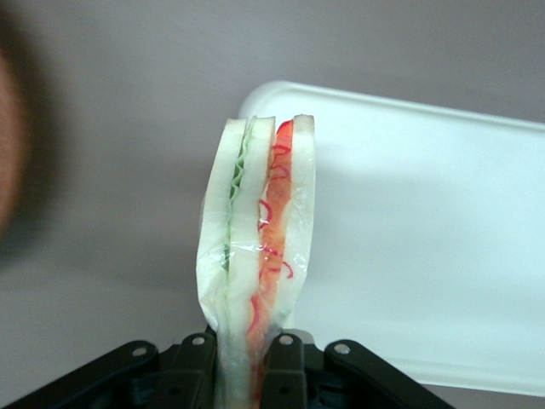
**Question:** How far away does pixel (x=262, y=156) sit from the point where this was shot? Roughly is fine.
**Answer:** In camera coordinates, pixel (x=262, y=156) has a depth of 16 cm.

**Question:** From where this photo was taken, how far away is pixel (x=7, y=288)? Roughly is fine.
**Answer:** The camera sees pixel (x=7, y=288) at a depth of 31 cm.

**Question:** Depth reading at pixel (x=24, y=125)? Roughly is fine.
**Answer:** From the viewpoint of this photo, pixel (x=24, y=125) is 26 cm away.

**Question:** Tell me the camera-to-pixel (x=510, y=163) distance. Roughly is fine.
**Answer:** From the lens, pixel (x=510, y=163) is about 28 cm away.

